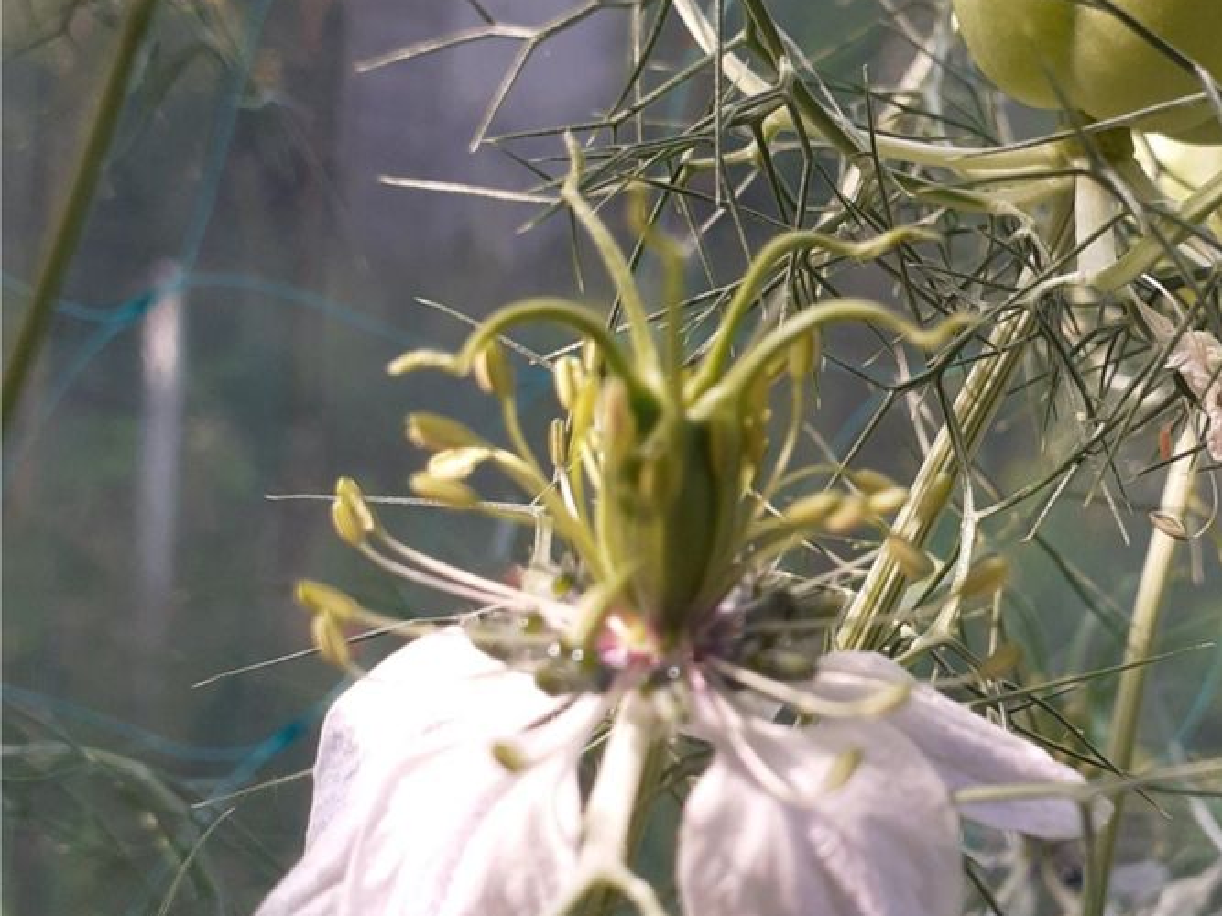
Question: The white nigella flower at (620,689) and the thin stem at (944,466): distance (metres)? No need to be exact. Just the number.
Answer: 0.03

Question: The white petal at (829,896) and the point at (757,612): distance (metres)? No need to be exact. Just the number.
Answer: 0.02

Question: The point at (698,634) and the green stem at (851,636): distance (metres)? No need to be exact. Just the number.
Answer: 0.02

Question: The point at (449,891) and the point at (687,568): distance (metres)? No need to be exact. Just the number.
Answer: 0.02

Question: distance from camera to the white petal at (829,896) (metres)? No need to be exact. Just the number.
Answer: 0.11

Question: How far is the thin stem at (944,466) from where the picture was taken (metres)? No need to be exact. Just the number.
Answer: 0.15

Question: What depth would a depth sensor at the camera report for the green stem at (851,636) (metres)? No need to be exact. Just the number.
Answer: 0.14

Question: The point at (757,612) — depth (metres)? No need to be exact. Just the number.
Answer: 0.12

